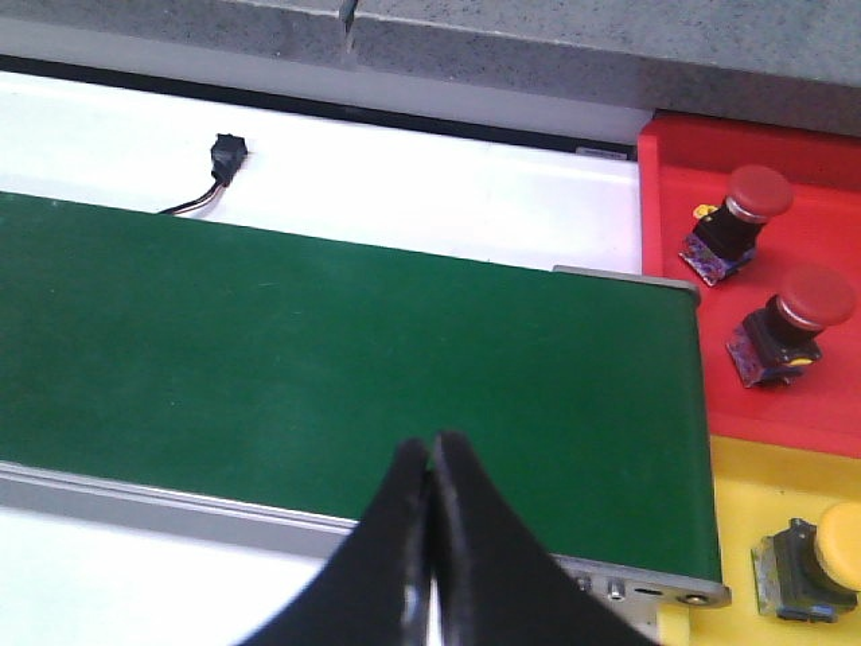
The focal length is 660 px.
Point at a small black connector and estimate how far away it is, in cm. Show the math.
Position in the image: (229, 151)
Opposite edges: (216, 180), (236, 136)
Apparent span = √((236 - 216)² + (180 - 136)²) = 48 px
Real span ≈ 3.7 cm
Depth = focal length · real span / apparent span = 660 · 3.7 / 48 = 50.9 cm
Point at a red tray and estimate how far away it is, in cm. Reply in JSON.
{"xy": [689, 154], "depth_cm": 49.0}
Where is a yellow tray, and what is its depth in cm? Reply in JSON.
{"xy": [770, 485], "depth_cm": 36.3}
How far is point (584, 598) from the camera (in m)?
0.07
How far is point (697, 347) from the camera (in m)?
0.34
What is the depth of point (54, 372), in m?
0.31
